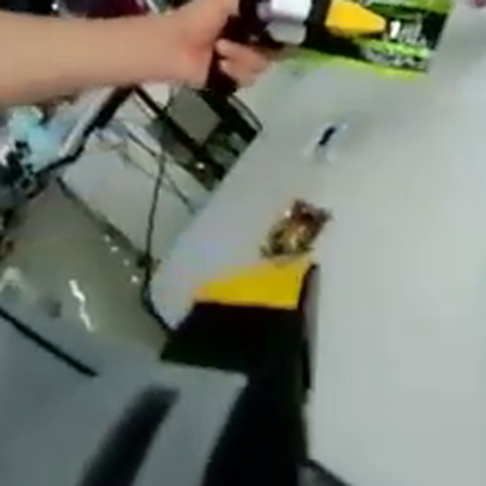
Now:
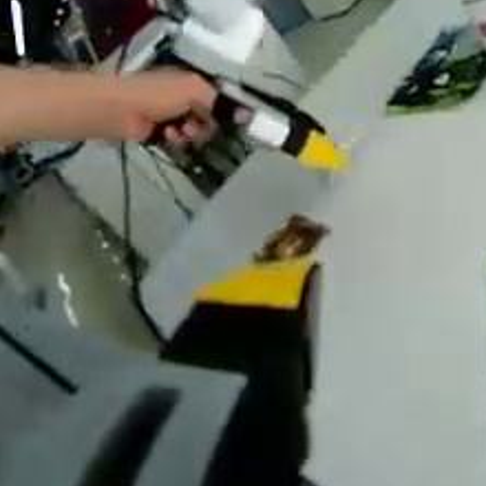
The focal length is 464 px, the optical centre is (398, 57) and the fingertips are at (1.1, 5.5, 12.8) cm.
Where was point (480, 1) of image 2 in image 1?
out of view
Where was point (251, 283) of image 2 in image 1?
[248, 283]
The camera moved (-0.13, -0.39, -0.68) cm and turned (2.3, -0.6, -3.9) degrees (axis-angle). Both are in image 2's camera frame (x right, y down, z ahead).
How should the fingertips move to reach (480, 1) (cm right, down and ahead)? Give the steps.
In image 1: out of view, so can't triangulate
Estimated depth ≈ 37.1 cm
Right of the camera ≈ 6.7 cm
Down from the camera ≈ -4.6 cm
From the fingertips = (right, down, depth) − fingertips = (6.7, -4.6, 37.1) − (1.1, 5.5, 12.8) = (5.6, -10.1, 24.3) cm
Between the fingers? no
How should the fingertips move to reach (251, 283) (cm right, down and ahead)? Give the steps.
In image 1: (248, 283)
Lens distortion: noticeable, but triangulation still works here
With the camera's turn undone = (248, 283) rotated by (-2.3, 0.6, 3.9) degrees = (234, 295)
Shift in x = 234 − 251 = -17 px
Pixels from centre = 234 − 398 = -164 px
Depth = (focal length × move right − pixels from centre × move ahead) / shift = (464 × (-0.13) − (-164) × (-0.68)) / (-17) = (-60.32 − 111.52) / (-17) = -171.84 / (-17) = 10.1 cm
Right of the camera ≈ -3.7 cm
Down from the camera ≈ 5.6 cm
From the fingertips = (right, down, depth) − fingertips = (-3.7, 5.6, 10.1) − (1.1, 5.5, 12.8) = (-4.8, 0.1, -2.7) cm
Between the fingers? maybe
